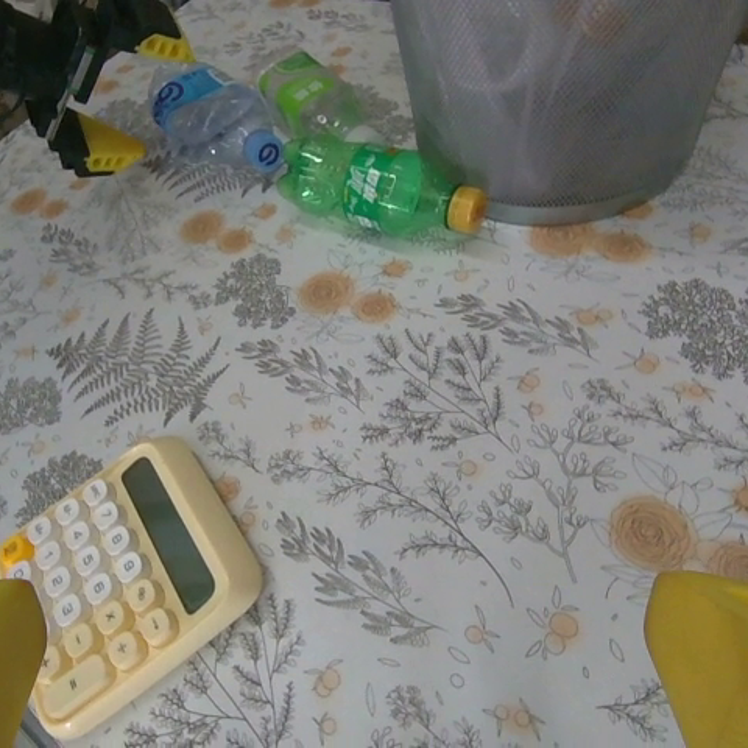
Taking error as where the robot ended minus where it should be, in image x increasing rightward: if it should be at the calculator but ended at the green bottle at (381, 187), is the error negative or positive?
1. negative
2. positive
2
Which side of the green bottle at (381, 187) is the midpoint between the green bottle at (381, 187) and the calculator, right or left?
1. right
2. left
2
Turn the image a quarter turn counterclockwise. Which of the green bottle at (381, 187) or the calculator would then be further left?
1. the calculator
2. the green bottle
2
